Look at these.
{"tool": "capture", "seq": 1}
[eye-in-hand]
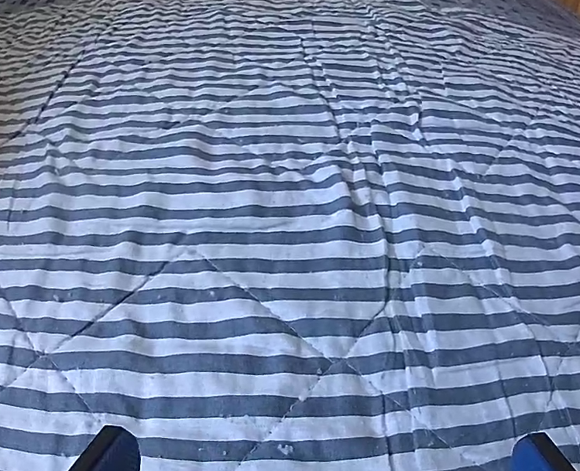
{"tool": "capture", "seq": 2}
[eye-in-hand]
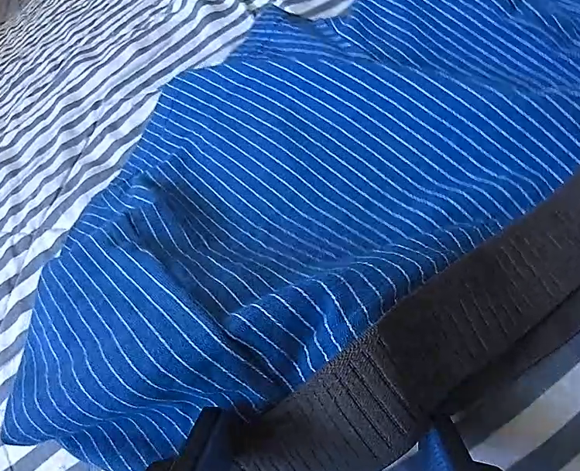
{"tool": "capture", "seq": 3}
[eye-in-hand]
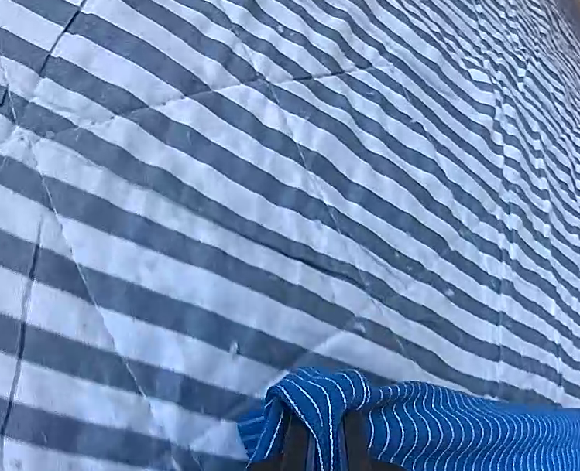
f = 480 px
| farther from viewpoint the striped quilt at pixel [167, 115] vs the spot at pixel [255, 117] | the spot at pixel [255, 117] |
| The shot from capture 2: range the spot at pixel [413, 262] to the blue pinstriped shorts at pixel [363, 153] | 5.2 cm |
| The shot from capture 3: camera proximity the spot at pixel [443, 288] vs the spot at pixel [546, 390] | the spot at pixel [443, 288] |
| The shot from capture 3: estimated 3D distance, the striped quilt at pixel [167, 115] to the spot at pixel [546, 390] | 29.1 cm |
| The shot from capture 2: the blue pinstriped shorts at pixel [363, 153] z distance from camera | 16.8 cm |
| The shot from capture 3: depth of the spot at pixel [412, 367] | 20.7 cm |
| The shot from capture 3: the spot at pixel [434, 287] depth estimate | 23.6 cm |
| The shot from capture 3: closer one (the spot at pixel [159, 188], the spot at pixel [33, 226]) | the spot at pixel [33, 226] |
